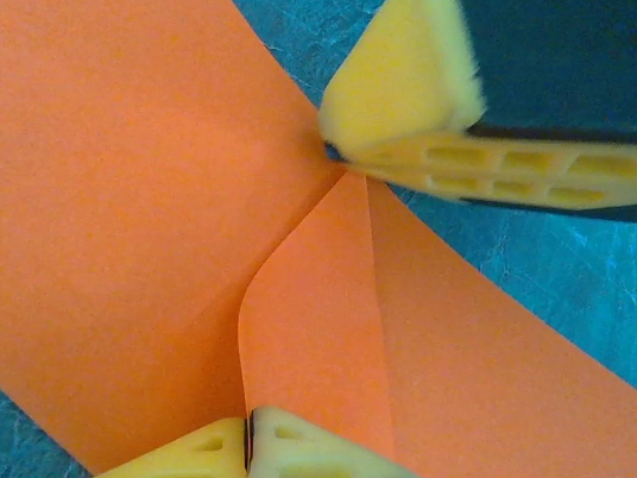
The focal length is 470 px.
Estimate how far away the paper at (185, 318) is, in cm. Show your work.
Physical size ≈ 8.5 cm
Edges: (63, 444), (333, 167)
Size in pixels = √((333 − 63)² + (444 − 167)²) = 387 px
Depth = focal length × physical size ÷ size in pixels = 470 × 8.5 ÷ 387 = 10.3 cm
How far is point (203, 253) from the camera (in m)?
0.100
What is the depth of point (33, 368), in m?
0.084
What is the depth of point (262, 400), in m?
0.098
